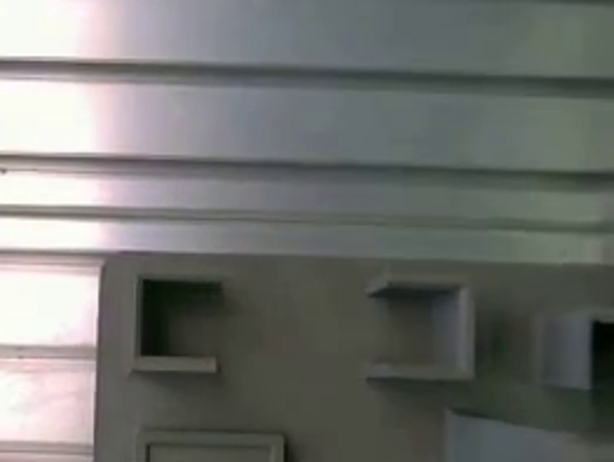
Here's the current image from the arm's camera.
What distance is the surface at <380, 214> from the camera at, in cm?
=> about 39.6 centimeters
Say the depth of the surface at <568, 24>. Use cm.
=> about 41.7 centimeters
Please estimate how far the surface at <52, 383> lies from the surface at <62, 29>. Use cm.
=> about 14.8 centimeters
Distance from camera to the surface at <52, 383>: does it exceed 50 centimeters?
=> no
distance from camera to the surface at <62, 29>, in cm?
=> about 38.9 centimeters
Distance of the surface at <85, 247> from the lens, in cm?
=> about 37.9 centimeters
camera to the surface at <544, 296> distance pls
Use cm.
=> about 39.3 centimeters
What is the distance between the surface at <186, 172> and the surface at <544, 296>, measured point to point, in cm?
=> about 15.5 centimeters
